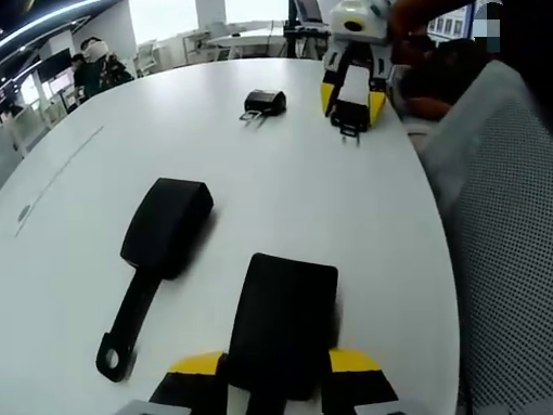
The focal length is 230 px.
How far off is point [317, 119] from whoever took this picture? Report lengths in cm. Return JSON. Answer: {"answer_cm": 29.2}
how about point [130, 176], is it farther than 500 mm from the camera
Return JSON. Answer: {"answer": false}
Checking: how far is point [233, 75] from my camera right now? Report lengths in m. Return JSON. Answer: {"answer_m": 0.477}
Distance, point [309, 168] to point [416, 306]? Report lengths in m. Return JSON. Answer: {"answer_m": 0.154}
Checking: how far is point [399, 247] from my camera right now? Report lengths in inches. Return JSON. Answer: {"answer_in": 6.3}
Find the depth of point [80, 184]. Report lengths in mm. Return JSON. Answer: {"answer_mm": 235}
